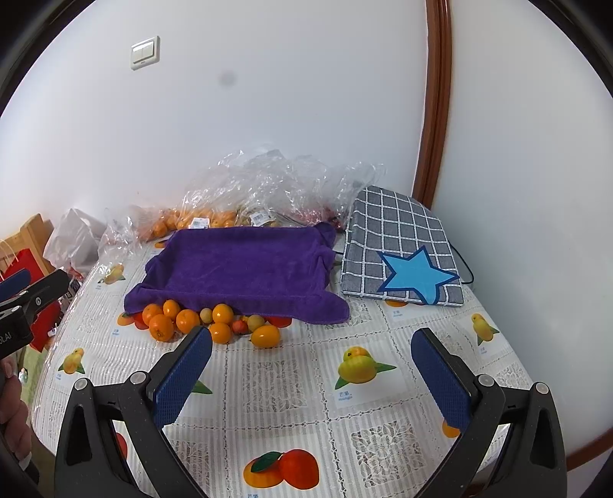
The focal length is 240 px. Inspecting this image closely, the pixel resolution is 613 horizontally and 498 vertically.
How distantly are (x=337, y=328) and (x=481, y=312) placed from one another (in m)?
0.294

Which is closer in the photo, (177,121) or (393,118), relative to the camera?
(177,121)

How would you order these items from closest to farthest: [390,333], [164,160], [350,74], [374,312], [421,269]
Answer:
[390,333]
[374,312]
[421,269]
[350,74]
[164,160]

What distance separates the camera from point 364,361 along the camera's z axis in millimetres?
301

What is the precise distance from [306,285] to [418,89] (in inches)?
25.01

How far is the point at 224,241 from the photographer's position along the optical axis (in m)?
0.505

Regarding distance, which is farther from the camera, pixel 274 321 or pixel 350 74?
pixel 350 74

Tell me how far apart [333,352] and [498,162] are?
1.762 feet

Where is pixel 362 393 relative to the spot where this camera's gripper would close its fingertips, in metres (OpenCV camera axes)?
(0.064, 0.130, 0.131)

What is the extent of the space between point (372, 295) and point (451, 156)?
0.484 metres

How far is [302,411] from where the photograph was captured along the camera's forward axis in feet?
0.792

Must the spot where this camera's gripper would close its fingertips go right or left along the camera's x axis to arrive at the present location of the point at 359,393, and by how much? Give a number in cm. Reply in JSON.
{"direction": "right", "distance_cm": 5.9}

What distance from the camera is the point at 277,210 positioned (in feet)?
1.794

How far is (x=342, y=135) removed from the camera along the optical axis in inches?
22.63

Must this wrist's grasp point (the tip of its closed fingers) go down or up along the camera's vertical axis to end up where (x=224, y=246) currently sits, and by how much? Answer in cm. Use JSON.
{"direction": "up", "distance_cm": 6.8}

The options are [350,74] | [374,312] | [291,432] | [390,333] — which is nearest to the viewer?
[291,432]

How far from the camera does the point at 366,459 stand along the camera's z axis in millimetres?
191

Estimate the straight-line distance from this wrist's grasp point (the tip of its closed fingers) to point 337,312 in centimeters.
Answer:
22.7

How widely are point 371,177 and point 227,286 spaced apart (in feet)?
1.310

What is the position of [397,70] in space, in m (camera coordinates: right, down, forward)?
(0.240, -0.531, 0.464)

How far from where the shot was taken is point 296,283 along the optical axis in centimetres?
41.6

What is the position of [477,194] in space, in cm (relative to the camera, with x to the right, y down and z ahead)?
(41.7, -16.9, 46.8)

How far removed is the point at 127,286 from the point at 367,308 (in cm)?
48.3

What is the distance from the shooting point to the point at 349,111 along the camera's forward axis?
21.12 inches

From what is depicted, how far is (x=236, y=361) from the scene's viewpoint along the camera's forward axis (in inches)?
11.62

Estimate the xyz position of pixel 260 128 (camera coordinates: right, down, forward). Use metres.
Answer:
(-0.131, -0.344, 0.534)

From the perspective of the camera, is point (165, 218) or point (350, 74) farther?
point (165, 218)
